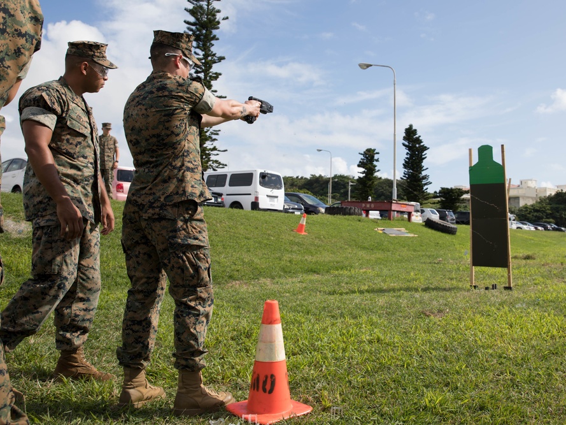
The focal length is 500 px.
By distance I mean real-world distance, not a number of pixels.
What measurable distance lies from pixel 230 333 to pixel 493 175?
5.52 meters

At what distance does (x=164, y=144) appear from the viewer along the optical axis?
2770mm

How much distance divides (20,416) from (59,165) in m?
1.71

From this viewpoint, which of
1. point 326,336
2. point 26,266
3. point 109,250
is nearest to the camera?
point 326,336

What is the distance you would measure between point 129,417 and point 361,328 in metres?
2.44

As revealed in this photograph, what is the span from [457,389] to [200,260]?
1.79 m

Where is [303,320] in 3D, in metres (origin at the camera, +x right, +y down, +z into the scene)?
(0.20, 1.07, 4.92)

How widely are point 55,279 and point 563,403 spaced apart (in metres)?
3.06

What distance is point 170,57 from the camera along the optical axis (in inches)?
113

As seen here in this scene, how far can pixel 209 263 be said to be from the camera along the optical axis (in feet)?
9.09

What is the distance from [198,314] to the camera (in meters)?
2.70

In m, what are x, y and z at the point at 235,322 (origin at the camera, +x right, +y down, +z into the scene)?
(-0.46, 1.06, 4.77)

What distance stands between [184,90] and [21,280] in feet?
18.8

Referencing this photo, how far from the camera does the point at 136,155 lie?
2.84m

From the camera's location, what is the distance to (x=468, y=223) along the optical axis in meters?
40.4

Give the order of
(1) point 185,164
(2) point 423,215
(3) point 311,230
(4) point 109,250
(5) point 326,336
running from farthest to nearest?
1. (2) point 423,215
2. (3) point 311,230
3. (4) point 109,250
4. (5) point 326,336
5. (1) point 185,164

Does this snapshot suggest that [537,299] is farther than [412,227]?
No

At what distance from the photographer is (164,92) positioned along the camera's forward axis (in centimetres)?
276

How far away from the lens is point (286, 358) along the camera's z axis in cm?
369

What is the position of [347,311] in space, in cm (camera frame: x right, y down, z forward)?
(72, 109, 547)

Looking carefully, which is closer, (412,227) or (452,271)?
(452,271)

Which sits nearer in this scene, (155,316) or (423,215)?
(155,316)

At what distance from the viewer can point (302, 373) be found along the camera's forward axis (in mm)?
3399
